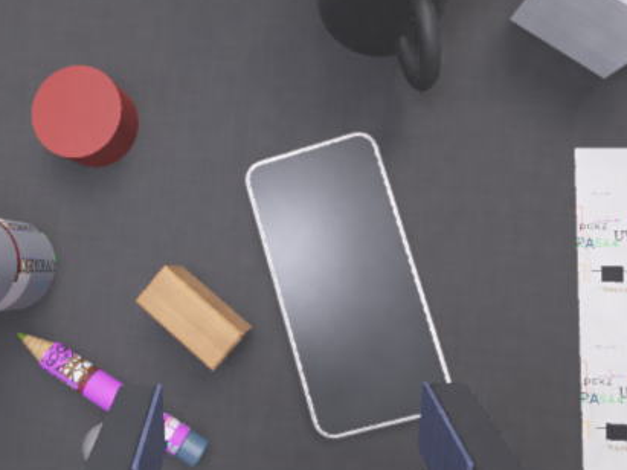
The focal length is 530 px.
Estimate depth: the cylinder seen at (84,116). Reply in plain English. -> The z-distance from the camera to the cylinder seen at (84,116) is 29 cm.
The marker seen at (104,391) — depth? Reply in plain English. -> Looking through the camera, the marker seen at (104,391) is about 29 cm away.
Need the closer of the cube seen at (615,3) and point (491,60) to the camera. Reply in plain English. -> Checking the cube seen at (615,3) against point (491,60), the one with less depth is the cube seen at (615,3).
Depth reading at point (319,289)? Reply in plain English. -> Judging by eye, point (319,289) is 30 cm from the camera.
Say the depth of the mug seen at (388,3). Reply in plain English. -> The depth of the mug seen at (388,3) is 26 cm.
How far is the cube seen at (615,3) from point (337,235)? Reply in plain English. -> Going straight from the cube seen at (615,3) to point (337,235) covers 17 cm.
depth from camera for the block seen at (192,315)
Reply in plain English. -> In camera coordinates, the block seen at (192,315) has a depth of 27 cm.
How far away from the viewer does the phone seen at (347,284) sit? Reply in plain English. -> The phone seen at (347,284) sits 30 cm from the camera.
